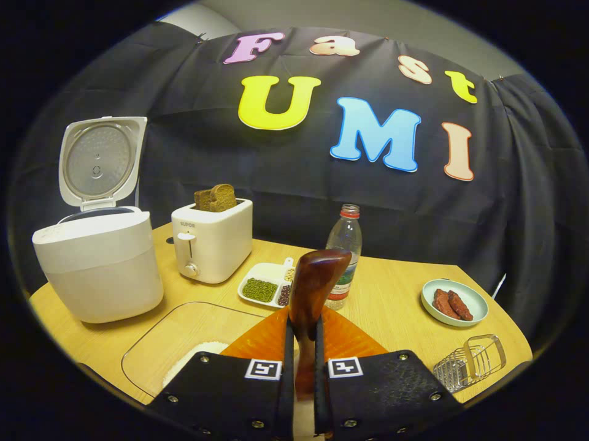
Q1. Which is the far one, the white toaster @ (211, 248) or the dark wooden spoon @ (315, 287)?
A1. The white toaster.

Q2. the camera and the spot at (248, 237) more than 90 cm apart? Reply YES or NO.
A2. NO.

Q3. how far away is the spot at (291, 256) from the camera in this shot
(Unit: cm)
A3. 57.3 cm.

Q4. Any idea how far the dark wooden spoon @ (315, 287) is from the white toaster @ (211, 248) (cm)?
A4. 31.3 cm.

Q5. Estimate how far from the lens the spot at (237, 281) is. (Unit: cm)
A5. 41.9 cm.

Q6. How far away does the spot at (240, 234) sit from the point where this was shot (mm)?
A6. 455 mm.

